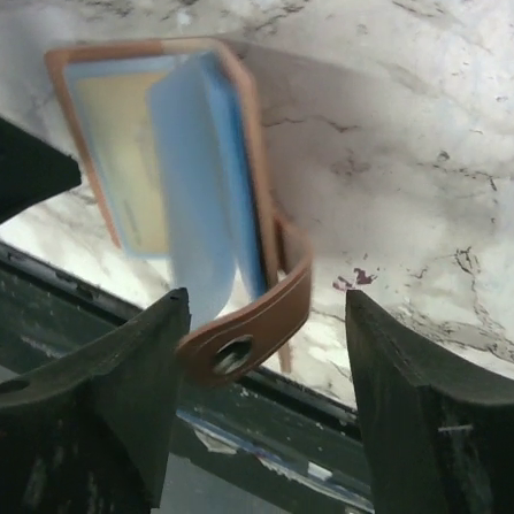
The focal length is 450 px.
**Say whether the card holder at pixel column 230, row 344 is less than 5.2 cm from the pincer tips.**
yes

